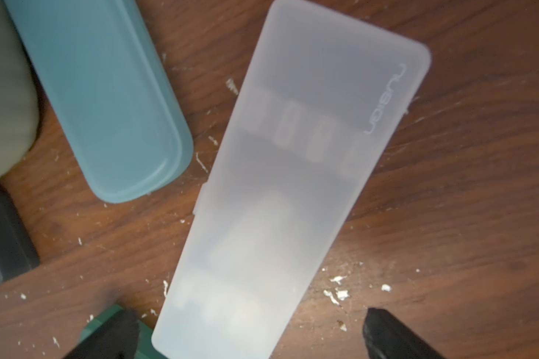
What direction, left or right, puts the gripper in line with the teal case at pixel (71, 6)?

left

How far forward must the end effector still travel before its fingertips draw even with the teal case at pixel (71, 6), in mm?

around 105 mm

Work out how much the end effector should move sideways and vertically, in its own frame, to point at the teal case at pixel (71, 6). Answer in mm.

left: 97 mm, then up: 110 mm

